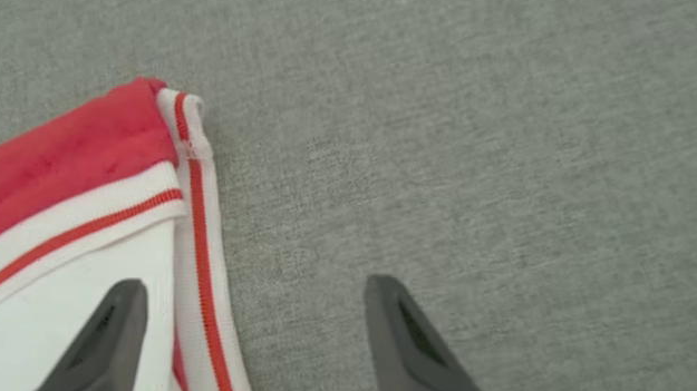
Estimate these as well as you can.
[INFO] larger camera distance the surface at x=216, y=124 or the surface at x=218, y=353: The surface at x=216, y=124
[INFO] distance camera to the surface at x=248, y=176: 6.3 inches
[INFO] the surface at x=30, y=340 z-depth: 5.1 inches
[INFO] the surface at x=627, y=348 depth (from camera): 5.4 inches
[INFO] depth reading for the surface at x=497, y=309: 5.6 inches
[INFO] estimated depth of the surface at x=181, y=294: 5.6 inches
